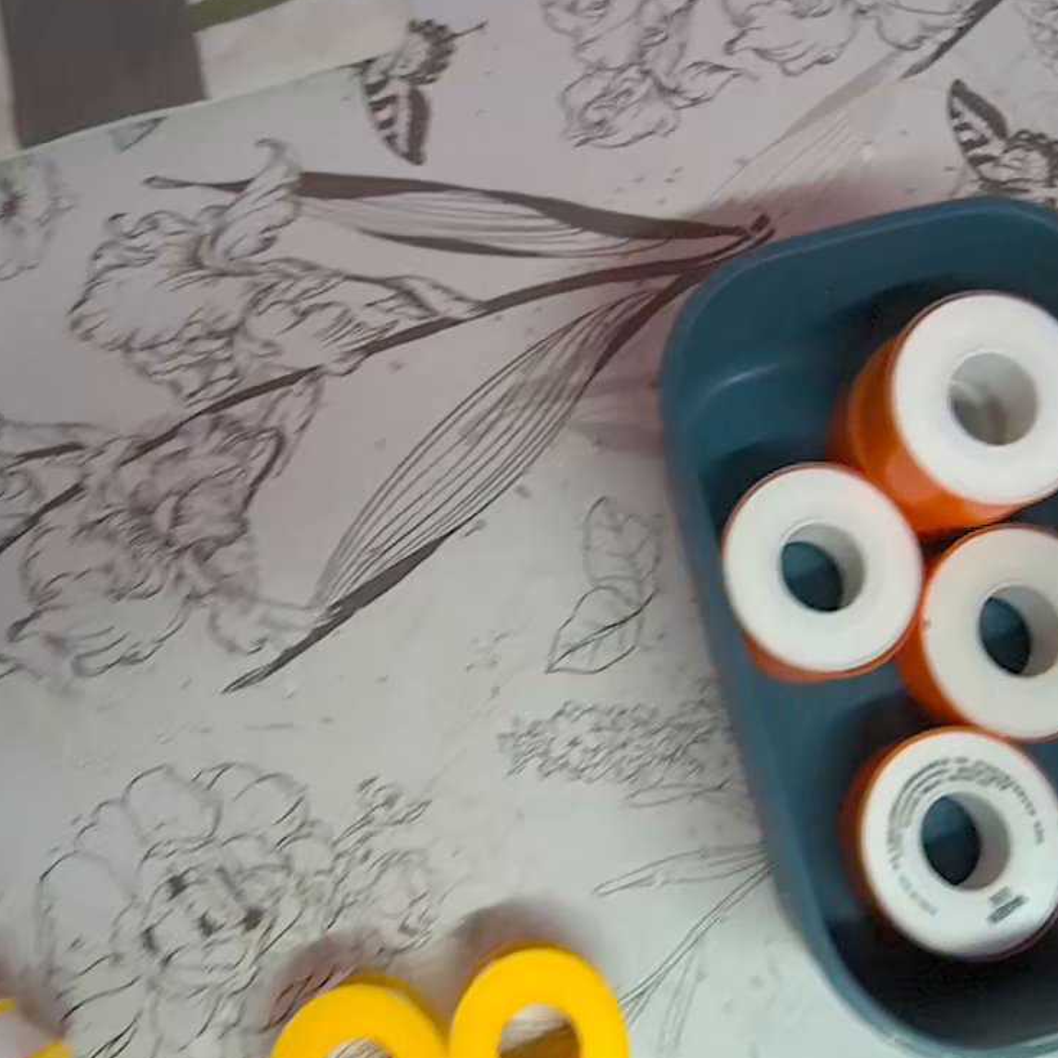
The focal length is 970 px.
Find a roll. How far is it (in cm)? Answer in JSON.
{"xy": [970, 414], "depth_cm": 33.8}
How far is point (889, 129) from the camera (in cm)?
39.9
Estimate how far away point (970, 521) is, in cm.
32.9
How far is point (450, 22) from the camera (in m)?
0.404
